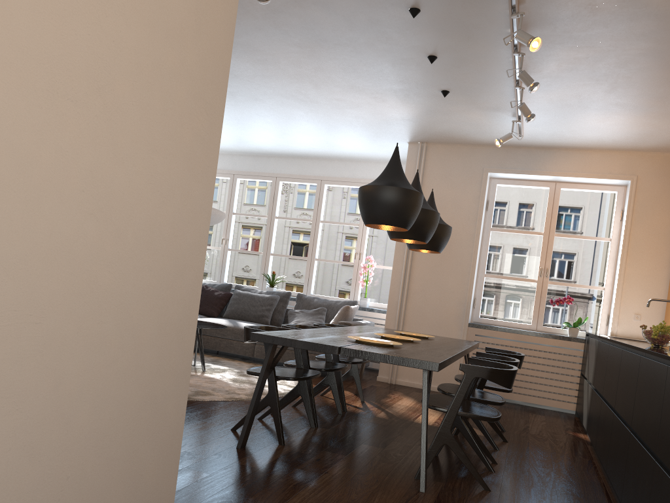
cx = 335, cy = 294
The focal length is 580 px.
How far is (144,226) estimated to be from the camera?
1423 mm

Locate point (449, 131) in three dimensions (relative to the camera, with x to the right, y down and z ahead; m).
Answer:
(1.20, -1.72, 6.10)

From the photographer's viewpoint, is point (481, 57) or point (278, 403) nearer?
point (278, 403)

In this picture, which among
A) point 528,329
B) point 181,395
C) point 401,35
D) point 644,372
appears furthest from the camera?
point 528,329

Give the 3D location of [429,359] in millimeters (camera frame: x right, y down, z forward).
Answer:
(508, 344, 3108)

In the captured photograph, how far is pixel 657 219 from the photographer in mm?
5859

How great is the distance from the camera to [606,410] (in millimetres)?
3955

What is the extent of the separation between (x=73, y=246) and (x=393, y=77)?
13.4 feet

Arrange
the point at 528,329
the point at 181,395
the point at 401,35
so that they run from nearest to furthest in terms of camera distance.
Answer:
the point at 181,395
the point at 401,35
the point at 528,329

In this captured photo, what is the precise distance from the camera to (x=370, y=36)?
409 cm

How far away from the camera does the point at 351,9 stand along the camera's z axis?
373cm

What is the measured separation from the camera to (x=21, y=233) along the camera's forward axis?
1.09 m

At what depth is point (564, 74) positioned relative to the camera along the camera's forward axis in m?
4.31

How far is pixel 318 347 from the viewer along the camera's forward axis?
10.4ft

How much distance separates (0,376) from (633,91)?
4.77 metres

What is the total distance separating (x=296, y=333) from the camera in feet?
12.1

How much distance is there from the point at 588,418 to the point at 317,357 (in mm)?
2339

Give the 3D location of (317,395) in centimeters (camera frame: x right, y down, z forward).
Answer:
(-16, 92, 530)

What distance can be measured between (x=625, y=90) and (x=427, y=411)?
10.2 ft

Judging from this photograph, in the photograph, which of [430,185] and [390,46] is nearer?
[390,46]

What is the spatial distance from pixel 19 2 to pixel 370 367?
663 cm

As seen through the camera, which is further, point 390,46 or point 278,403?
point 390,46

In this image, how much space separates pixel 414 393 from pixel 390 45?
348 centimetres
